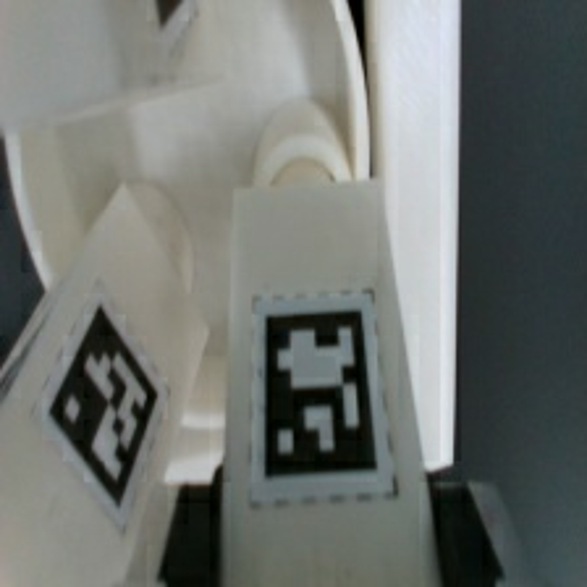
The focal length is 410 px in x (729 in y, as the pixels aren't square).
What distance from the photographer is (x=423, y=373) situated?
0.446ft

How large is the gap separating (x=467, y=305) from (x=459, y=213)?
0.91 inches

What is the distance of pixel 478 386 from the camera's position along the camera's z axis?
6.85 inches

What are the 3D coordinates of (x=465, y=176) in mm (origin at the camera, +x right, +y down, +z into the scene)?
(60, -22, 148)

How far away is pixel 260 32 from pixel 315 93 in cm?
2.0

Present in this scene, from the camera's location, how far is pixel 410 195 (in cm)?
11.8

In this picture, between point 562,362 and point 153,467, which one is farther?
point 562,362

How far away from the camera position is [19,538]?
0.258ft

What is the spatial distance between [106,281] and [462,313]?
0.420 ft

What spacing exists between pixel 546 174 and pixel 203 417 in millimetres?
130

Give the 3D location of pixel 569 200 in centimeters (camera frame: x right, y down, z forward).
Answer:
(9.8, -1.8, 15.0)

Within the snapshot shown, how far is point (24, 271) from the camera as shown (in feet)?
0.53

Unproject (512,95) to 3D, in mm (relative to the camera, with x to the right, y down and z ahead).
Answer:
(72, -36, 139)

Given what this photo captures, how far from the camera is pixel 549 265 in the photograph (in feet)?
0.52

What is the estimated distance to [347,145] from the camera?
0.411 ft

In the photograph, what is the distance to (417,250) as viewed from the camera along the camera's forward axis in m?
0.12

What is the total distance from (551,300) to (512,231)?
26mm

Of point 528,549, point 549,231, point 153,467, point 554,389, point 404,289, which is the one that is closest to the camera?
point 153,467

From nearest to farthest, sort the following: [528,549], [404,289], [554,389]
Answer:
[404,289]
[554,389]
[528,549]

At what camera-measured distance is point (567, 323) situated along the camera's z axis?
0.541 ft

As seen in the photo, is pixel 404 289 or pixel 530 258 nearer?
pixel 404 289

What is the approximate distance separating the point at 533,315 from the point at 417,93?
89 millimetres

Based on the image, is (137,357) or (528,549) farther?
(528,549)
